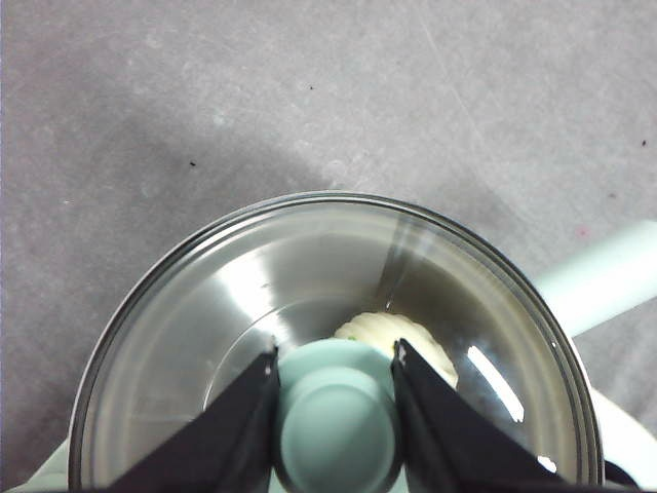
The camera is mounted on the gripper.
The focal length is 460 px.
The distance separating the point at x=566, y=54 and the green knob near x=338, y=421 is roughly 36.4 centimetres.
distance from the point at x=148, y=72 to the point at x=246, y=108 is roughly 7.9 centimetres
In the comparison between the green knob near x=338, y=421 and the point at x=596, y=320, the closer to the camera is the green knob near x=338, y=421.
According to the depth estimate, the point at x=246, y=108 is 33.9 centimetres from the camera.
